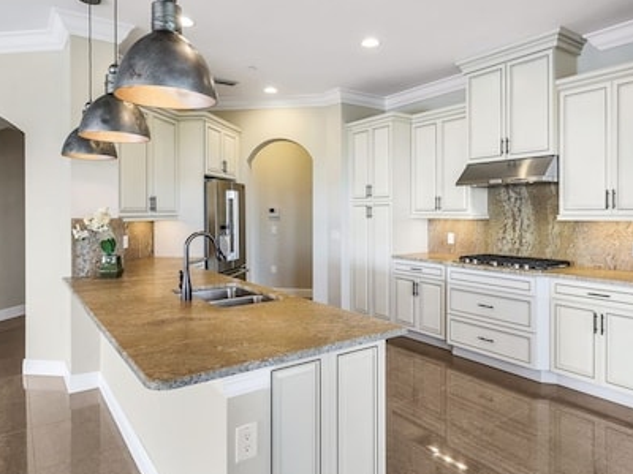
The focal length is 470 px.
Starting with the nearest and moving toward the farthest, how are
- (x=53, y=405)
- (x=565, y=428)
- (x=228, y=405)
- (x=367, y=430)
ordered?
1. (x=228, y=405)
2. (x=367, y=430)
3. (x=565, y=428)
4. (x=53, y=405)

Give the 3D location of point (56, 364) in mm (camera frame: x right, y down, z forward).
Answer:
(-2121, 1042, 4080)

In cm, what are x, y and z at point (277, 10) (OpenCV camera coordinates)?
(-28, -168, 350)

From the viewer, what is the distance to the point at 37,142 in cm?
403

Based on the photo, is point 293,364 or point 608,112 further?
point 608,112

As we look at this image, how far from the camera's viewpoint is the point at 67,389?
3840 millimetres

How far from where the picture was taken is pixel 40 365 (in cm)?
411

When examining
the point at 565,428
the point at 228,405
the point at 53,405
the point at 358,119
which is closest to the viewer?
the point at 228,405

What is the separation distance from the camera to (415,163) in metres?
5.20

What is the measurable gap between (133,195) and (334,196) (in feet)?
7.79

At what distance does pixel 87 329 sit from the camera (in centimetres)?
391

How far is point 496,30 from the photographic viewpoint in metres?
3.72

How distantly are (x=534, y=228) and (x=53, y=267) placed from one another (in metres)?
4.18

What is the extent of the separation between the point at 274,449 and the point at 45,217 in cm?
321

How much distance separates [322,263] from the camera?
6.06 metres

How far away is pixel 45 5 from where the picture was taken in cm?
352

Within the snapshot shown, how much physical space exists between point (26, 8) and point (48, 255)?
73.2 inches

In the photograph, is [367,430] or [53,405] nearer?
[367,430]

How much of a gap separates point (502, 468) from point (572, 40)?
10.9 ft

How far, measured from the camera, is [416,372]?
4046mm

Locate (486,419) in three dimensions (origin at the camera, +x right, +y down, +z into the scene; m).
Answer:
(1.13, 1.21, 3.09)

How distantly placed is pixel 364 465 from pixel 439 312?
9.36 ft

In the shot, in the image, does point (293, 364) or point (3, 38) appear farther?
point (3, 38)
